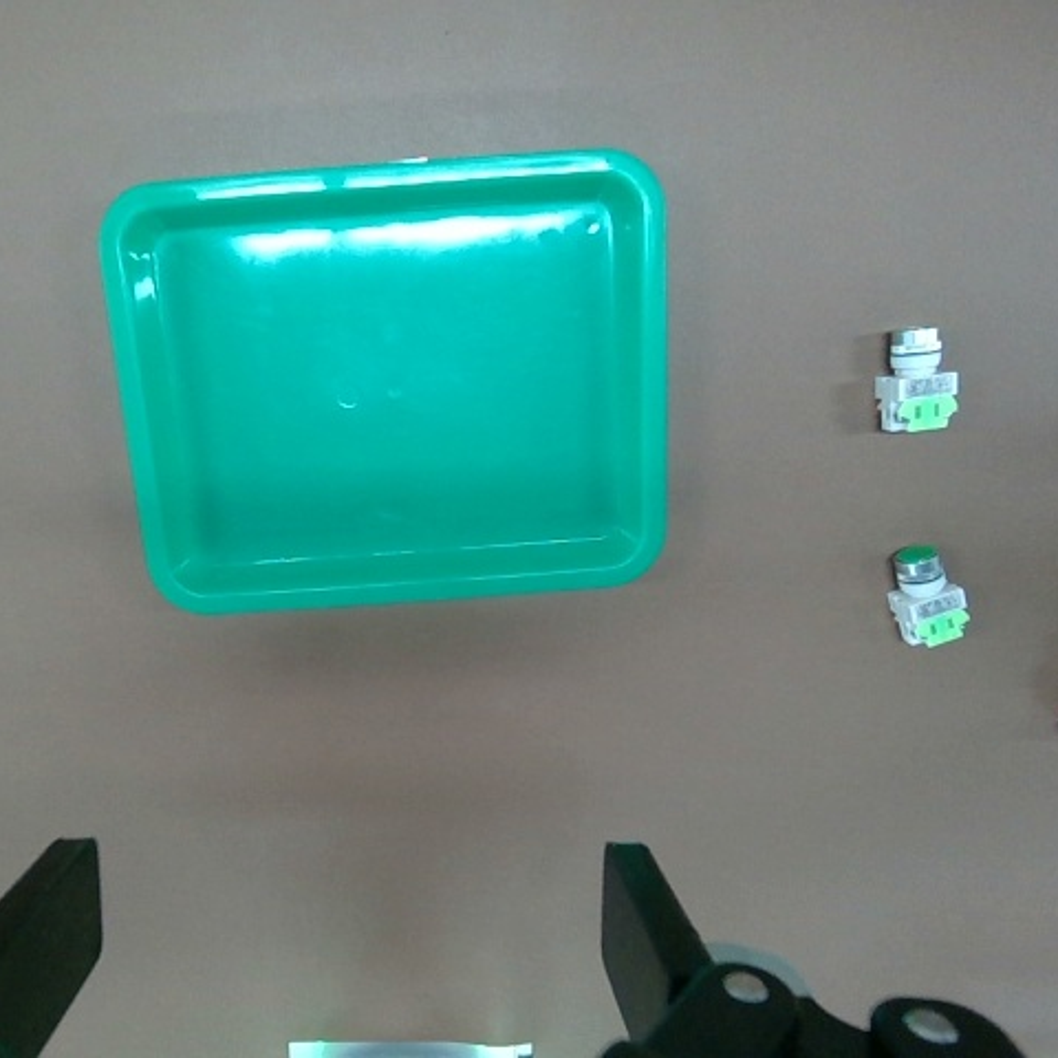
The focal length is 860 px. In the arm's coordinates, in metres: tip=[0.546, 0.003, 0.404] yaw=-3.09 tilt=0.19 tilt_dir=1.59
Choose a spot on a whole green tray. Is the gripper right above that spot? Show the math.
Whole green tray: at (170, 563)
Going straight down, the gripper lands at: (394, 460)
Offset right in the image ~ -0.145 m
Offset up in the image ~ -0.059 m
Image right, in the arm's axes = (cos(yaw), sin(yaw)) = (cos(-3.09), sin(-3.09)) = (-0.999, -0.052)
Image up, in the arm's axes = (-sin(yaw), cos(yaw)) = (0.052, -0.999)
Move = offset right * image right + offset up * image up = -0.145 * (-0.999, -0.052) + (-0.059) * (0.052, -0.999) = (0.142, 0.066) m
New position = tip + move = (0.546, 0.003) + (0.142, 0.066) = (0.688, 0.069) m
Distance to move = sqrt(0.142**2 + 0.066**2) = 0.157 m
Lined up (within 0.02 m)? 0.157 >= 0.02, so no
